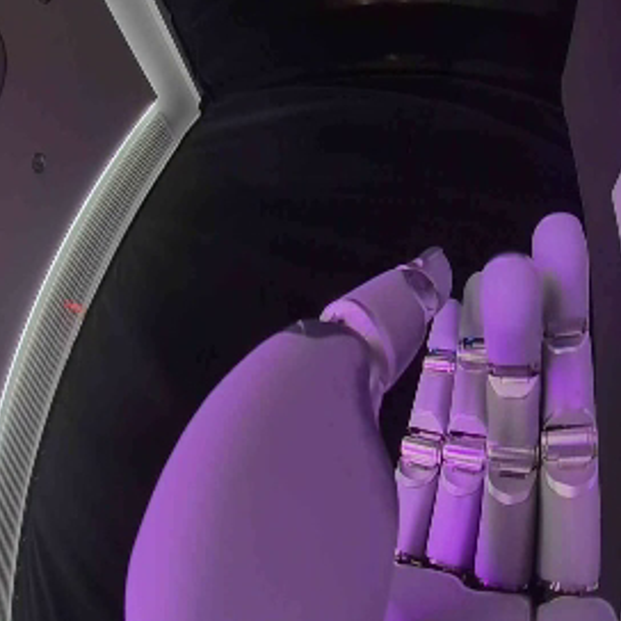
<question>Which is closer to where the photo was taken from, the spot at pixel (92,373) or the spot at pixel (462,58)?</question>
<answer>Of the spot at pixel (462,58) and the spot at pixel (92,373), the one nearer the lens is the spot at pixel (462,58).</answer>
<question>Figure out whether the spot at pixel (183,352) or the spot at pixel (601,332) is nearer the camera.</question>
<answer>Between the spot at pixel (183,352) and the spot at pixel (601,332), the nearer to the camera turns out to be the spot at pixel (601,332).</answer>
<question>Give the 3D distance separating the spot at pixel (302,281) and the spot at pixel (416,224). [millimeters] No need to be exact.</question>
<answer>The actual distance between the spot at pixel (302,281) and the spot at pixel (416,224) is close to 309 mm.</answer>
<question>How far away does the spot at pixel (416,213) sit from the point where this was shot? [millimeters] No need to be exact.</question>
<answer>The spot at pixel (416,213) lies at roughly 755 mm from the camera.</answer>
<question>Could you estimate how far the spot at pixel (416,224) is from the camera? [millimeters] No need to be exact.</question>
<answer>In camera coordinates, the spot at pixel (416,224) has a depth of 742 mm.</answer>
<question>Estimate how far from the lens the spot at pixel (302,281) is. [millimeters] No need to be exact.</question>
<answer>The range from the camera to the spot at pixel (302,281) is 805 mm.</answer>
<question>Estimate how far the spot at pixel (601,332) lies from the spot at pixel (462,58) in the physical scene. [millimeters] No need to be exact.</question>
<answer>The distance separating the spot at pixel (462,58) and the spot at pixel (601,332) is roughly 944 mm.</answer>
